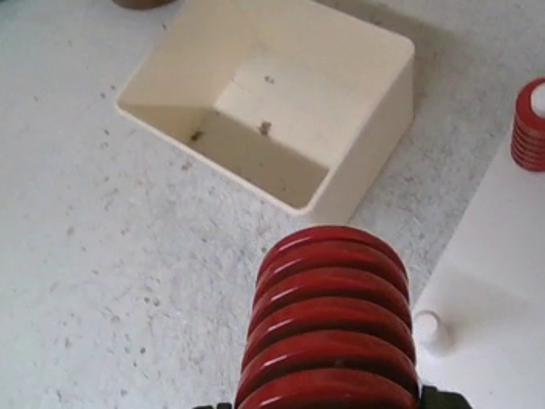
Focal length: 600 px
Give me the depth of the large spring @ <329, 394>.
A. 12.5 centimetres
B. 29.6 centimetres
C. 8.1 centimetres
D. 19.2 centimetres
C
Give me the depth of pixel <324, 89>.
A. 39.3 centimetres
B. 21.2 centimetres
A
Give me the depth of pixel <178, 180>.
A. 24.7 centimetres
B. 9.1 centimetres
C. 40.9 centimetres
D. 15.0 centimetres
C
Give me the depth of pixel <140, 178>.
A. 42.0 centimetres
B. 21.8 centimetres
A
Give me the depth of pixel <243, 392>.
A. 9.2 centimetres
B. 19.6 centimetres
A
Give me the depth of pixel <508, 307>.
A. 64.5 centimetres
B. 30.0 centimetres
B
